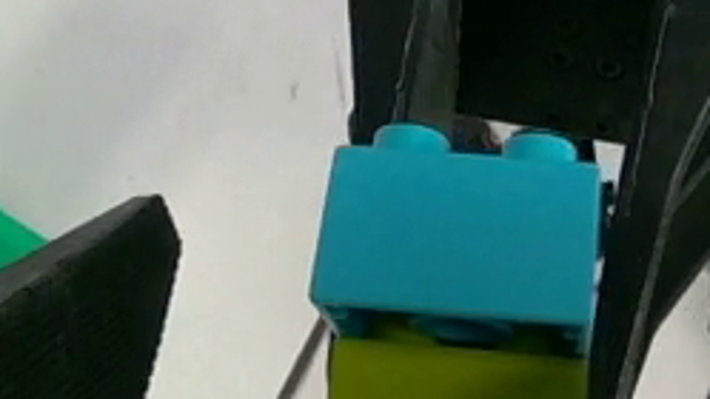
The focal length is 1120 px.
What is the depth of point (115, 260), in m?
0.125
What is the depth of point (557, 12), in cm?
21.3
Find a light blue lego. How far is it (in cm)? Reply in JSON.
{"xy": [469, 249], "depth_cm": 12.5}
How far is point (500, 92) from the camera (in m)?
0.226
